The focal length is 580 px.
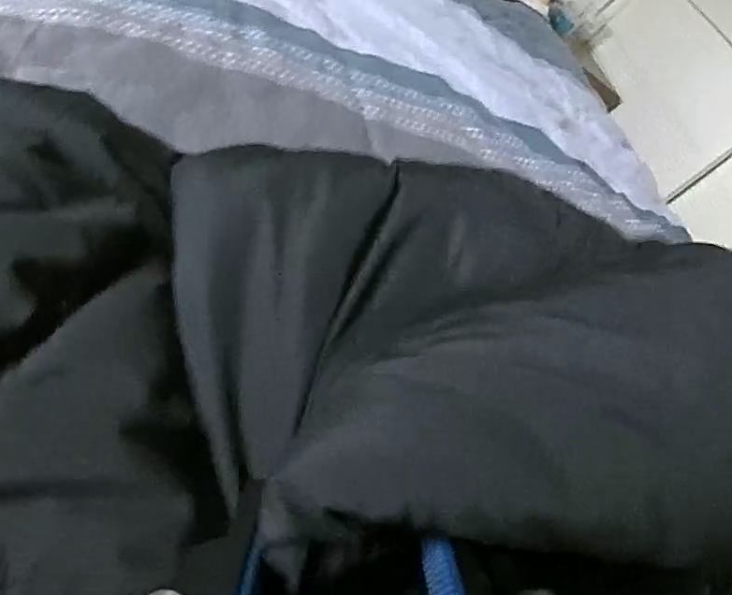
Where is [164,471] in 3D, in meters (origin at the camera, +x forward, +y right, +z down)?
(0.119, -0.045, 0.038)

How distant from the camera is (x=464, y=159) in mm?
497

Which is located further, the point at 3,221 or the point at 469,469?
the point at 3,221

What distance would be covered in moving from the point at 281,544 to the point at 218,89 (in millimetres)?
334

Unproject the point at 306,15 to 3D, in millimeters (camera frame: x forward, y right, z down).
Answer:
(498, -54, -269)

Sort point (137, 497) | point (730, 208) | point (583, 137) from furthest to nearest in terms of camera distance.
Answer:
1. point (730, 208)
2. point (583, 137)
3. point (137, 497)

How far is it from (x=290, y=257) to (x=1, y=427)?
8.7 centimetres

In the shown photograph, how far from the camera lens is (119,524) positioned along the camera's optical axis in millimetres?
107

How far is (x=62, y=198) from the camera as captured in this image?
15.1 cm

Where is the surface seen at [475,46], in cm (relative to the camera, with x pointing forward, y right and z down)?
(71.1, 14.6, -33.9)

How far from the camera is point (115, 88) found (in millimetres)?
309

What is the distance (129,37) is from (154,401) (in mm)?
313

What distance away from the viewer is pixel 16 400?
0.11 m

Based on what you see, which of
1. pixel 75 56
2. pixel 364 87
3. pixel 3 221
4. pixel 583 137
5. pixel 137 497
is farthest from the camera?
pixel 583 137

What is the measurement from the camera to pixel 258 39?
424 millimetres

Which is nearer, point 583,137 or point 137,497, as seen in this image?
point 137,497

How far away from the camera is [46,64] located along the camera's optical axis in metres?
0.29

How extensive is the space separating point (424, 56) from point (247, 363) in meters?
0.53

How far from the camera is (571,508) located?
90 mm

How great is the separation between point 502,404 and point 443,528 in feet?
0.08

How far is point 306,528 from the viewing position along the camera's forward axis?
0.10 meters

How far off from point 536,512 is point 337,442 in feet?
0.13

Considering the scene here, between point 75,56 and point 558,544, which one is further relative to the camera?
point 75,56
